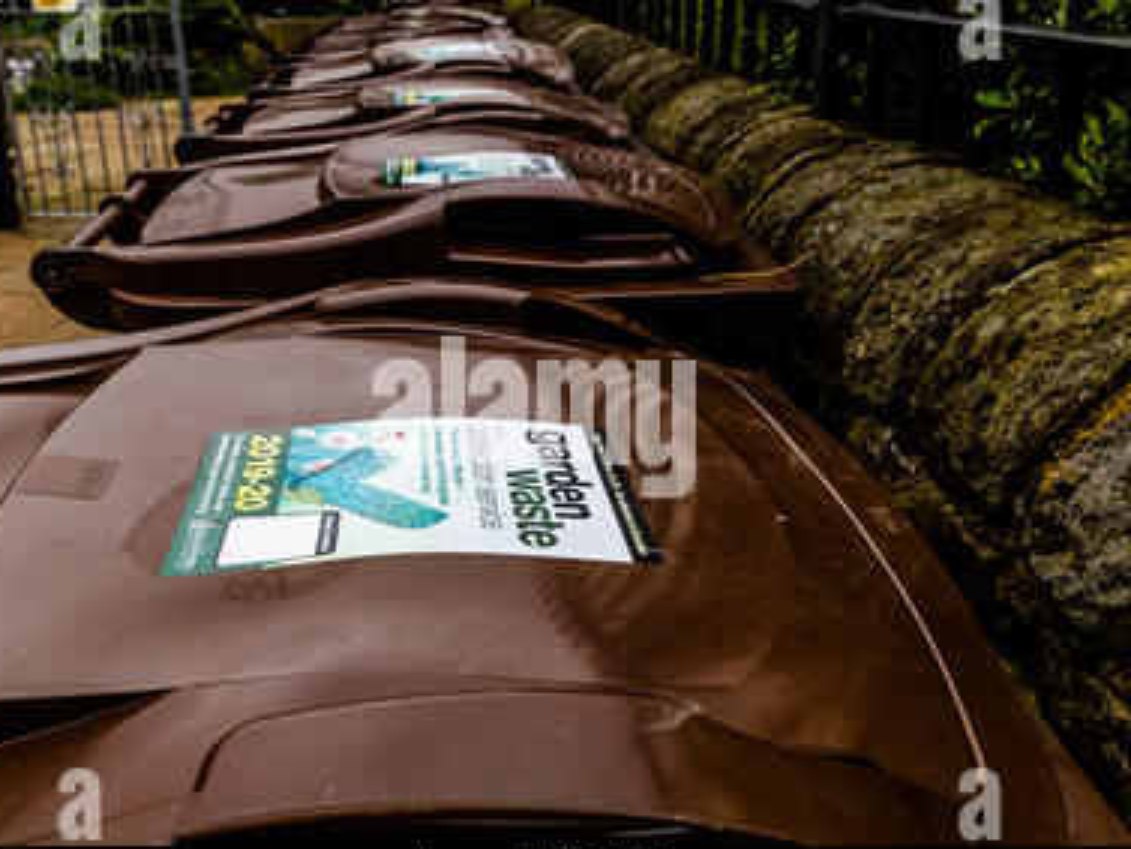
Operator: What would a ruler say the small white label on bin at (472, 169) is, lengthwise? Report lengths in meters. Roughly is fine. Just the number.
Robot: 0.2
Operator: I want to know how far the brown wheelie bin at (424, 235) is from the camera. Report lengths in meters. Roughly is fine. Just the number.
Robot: 1.4
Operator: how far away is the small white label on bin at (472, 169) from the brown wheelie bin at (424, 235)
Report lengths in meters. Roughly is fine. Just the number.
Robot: 0.2
